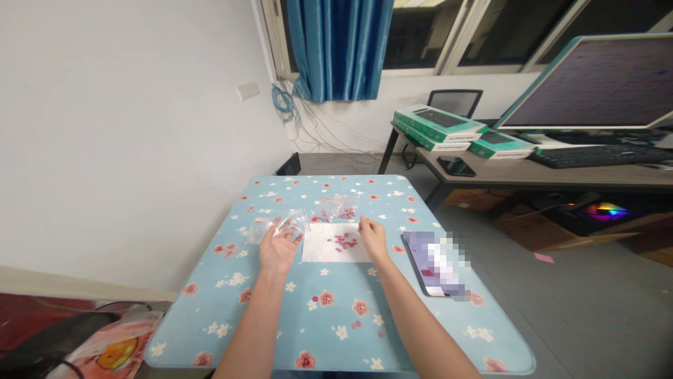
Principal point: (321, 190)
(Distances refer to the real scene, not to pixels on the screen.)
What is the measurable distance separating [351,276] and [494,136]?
35.41 inches

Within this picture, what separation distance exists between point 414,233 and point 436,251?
6.0 cm

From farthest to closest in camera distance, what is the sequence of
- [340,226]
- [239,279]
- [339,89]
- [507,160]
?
[339,89] > [507,160] > [340,226] > [239,279]

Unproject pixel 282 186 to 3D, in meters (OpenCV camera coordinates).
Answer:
(-0.143, -0.019, 0.614)

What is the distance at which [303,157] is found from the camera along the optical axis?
2103 millimetres

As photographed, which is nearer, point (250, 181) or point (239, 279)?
point (239, 279)

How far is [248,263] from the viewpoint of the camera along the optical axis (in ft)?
1.25

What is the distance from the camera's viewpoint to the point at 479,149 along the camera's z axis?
0.66 m

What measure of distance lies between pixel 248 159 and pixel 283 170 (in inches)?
12.19

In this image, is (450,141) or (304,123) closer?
(450,141)

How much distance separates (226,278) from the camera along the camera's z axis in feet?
1.16

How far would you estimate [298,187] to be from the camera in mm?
610

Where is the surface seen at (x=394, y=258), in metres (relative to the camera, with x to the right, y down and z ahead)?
(0.167, 0.206, 0.382)

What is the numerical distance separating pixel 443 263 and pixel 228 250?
1.587 ft

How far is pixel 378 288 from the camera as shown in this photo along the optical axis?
0.33m

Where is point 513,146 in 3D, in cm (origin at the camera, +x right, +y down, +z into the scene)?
(71.3, -21.8, 62.3)

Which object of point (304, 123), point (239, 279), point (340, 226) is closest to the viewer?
point (239, 279)

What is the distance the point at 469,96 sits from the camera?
153.8 centimetres

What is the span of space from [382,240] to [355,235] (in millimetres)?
91

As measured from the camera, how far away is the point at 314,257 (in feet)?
1.26

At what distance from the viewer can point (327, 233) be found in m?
0.44

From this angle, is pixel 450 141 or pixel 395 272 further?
pixel 450 141

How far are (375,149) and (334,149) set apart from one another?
55.7 cm
